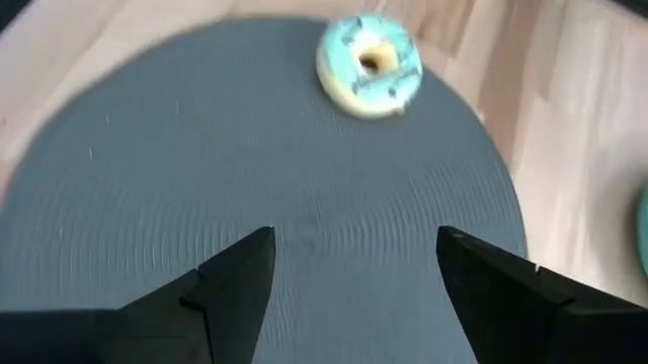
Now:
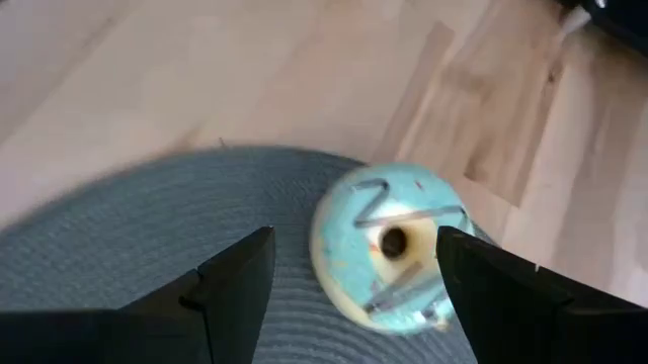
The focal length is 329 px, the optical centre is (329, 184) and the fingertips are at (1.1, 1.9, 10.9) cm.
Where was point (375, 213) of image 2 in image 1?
[355, 35]
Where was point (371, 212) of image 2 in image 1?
[352, 34]
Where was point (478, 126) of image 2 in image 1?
[425, 4]
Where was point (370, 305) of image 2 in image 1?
[354, 84]
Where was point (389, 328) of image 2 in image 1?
[368, 101]
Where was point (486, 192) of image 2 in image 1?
[432, 46]
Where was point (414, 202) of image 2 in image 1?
[378, 30]
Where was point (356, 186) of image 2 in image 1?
[341, 20]
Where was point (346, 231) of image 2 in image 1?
[337, 45]
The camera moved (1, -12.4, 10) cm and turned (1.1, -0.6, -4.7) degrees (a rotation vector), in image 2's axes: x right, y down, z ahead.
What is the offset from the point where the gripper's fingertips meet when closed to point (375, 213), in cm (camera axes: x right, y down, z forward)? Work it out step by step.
In image 1: (355, 35)
Lens distortion: small
Without the rotation = (355, 35) rotated by (-1.1, 0.6, 4.7) degrees = (370, 45)
Disparity in y = 45 − 213 = -168 px
Pixels from centre = 45 − 184 = -139 px
Depth = (focal length × move down − pixels from centre × move ahead) / disparity = (329 × (-12.4) − (-139) × 10) / (-168) = (-4079.6 − (-1390)) / (-168) = -2689.6 / (-168) = 16.0 cm
Right of the camera = (x − centre x) × depth / focal length = (375 − 329) × 16.0 / 329 = 2.2 cm
Down from the camera = (y − centre y) × depth / focal length = (213 − 184) × 16.0 / 329 = 1.4 cm
Offset = (right, down, depth) − fingertips = (2.2, 1.4, 16.0) − (1.1, 1.9, 10.9) = (1.1, -0.5, 5.1) cm
Between the fingers? no
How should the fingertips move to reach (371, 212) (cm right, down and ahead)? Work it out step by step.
In image 1: (352, 34)
Lens distortion: small
Without the rotation = (352, 34) rotated by (-1.1, 0.6, 4.7) degrees = (367, 44)
Disparity in y = 44 − 212 = -168 px
Pixels from centre = 44 − 184 = -140 px
Depth = (focal length × move down − pixels from centre × move ahead) / disparity = (329 × (-12.4) − (-140) × 10) / (-168) = (-4079.6 − (-1400)) / (-168) = -2679.6 / (-168) = 15.9 cm
Right of the camera = (x − centre x) × depth / focal length = (371 − 329) × 15.9 / 329 = 2.0 cm
Down from the camera = (y − centre y) × depth / focal length = (212 − 184) × 15.9 / 329 = 1.4 cm
Offset = (right, down, depth) − fingertips = (2.0, 1.4, 15.9) − (1.1, 1.9, 10.9) = (0.9, -0.5, 5.0) cm
Between the fingers? no
